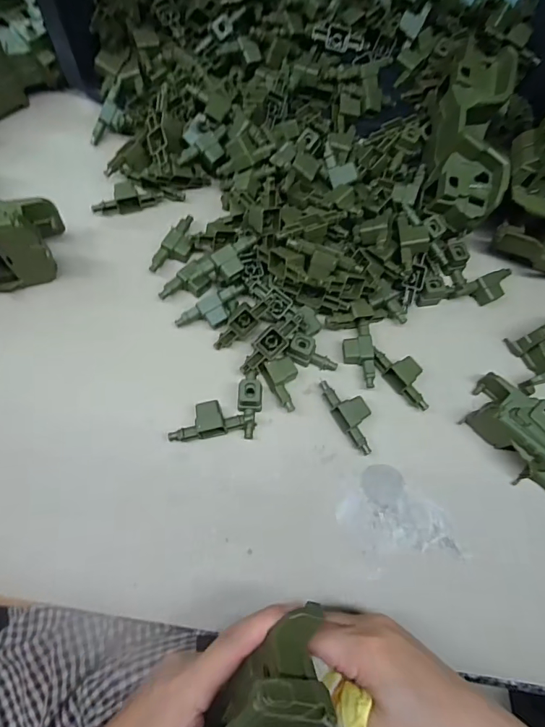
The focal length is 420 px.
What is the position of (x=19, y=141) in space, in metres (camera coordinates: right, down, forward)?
(-0.273, -0.239, 0.456)

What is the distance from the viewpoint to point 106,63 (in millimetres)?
440

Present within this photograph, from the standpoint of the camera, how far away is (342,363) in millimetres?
378

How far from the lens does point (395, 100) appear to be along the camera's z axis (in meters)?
0.47

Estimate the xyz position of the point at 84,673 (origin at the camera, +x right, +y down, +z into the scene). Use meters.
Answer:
(-0.184, 0.303, 0.414)

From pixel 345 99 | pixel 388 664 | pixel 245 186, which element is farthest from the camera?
pixel 345 99

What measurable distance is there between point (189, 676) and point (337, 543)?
0.14 m

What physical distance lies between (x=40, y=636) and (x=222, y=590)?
0.26 meters

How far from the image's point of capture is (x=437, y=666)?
0.25 metres

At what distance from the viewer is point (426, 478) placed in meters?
0.35

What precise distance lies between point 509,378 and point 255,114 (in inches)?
13.29

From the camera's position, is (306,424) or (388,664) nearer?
(388,664)

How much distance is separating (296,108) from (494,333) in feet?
1.02

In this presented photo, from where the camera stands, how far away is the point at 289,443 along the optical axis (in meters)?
0.35

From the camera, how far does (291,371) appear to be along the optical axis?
14.03 inches

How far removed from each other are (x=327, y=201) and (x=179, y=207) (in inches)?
5.90

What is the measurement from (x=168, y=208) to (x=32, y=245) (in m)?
0.13

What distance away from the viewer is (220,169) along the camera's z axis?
0.41m

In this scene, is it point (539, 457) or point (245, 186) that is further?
point (245, 186)

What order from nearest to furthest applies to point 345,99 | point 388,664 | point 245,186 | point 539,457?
point 388,664
point 539,457
point 245,186
point 345,99

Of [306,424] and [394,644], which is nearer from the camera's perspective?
[394,644]

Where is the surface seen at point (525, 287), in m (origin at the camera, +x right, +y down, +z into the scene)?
(0.249, -0.074, 0.417)

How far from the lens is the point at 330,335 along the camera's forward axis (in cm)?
38.5
